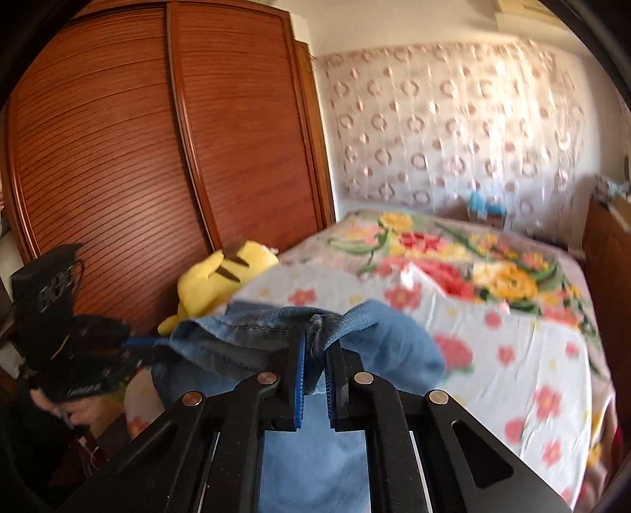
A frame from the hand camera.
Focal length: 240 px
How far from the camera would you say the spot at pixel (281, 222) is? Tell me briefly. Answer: I'd say 120.2 centimeters.
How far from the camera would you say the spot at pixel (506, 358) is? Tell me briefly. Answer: I'd say 25.9 centimeters.
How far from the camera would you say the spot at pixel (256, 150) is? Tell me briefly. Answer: I'd say 98.8 centimeters.
